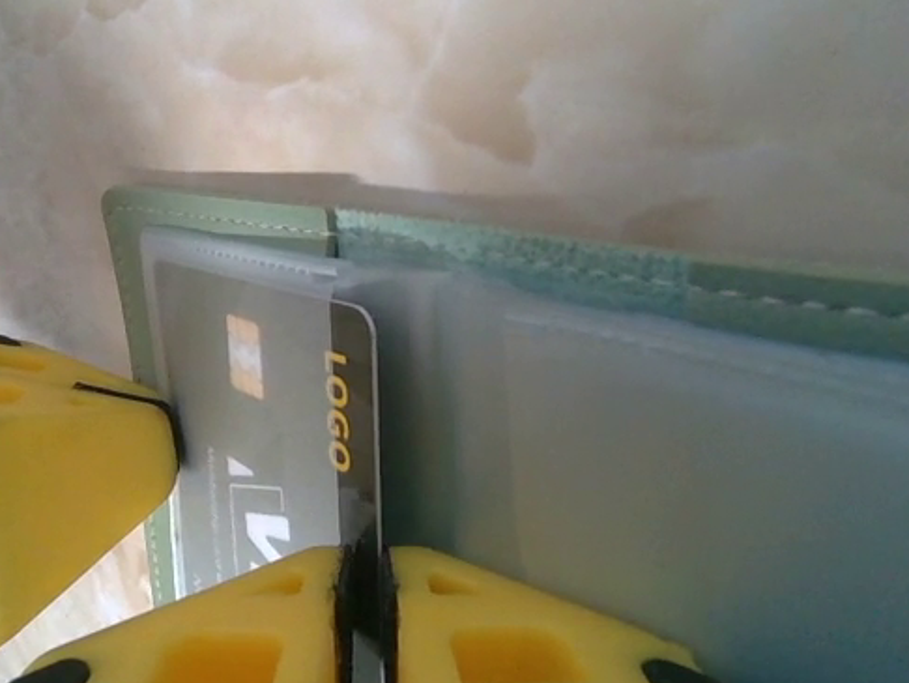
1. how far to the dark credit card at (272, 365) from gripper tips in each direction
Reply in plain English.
Approximately 1.3 centimetres left, 2.1 centimetres up and 1.9 centimetres forward.
